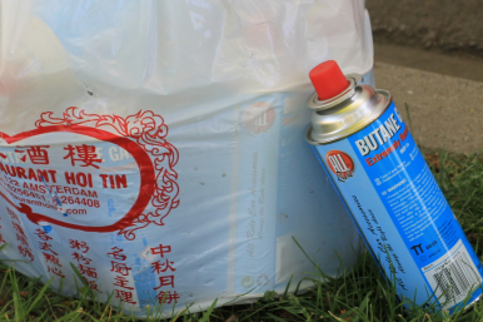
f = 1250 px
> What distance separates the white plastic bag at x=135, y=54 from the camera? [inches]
33
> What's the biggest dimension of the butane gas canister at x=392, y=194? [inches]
7
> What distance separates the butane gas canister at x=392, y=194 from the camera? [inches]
33
